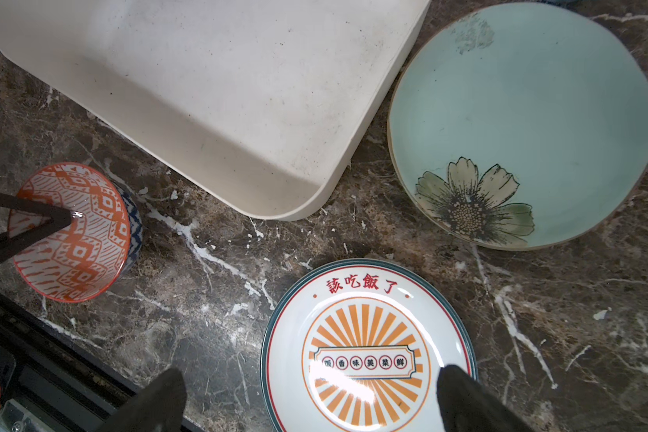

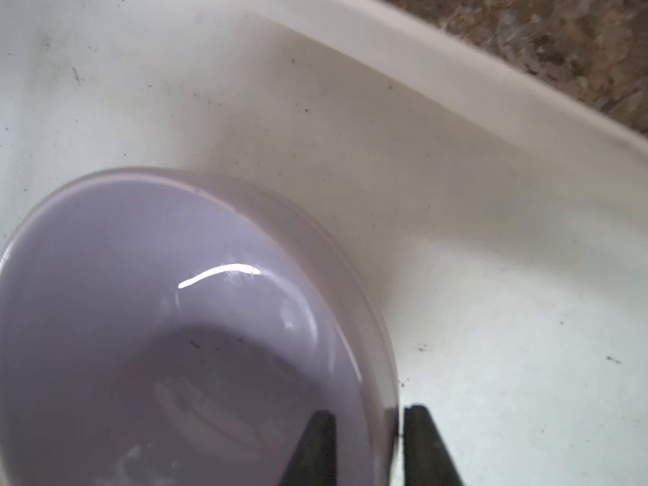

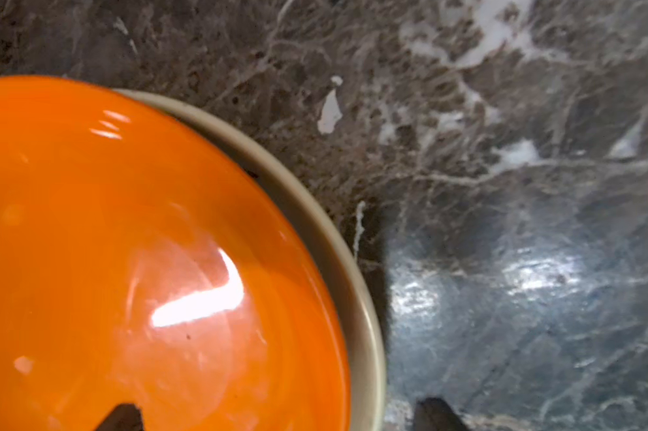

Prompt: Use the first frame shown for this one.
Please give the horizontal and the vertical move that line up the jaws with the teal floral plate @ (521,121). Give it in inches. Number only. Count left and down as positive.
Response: -7.3, -2.6

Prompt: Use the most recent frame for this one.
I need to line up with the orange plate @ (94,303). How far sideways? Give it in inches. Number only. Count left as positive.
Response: 2.2

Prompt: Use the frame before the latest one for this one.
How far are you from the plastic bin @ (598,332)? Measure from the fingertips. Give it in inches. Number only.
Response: 3.2

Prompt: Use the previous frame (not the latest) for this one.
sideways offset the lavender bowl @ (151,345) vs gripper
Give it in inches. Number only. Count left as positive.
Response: 2.8

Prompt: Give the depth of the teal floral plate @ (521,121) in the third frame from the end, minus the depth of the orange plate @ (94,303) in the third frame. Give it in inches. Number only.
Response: 3.6

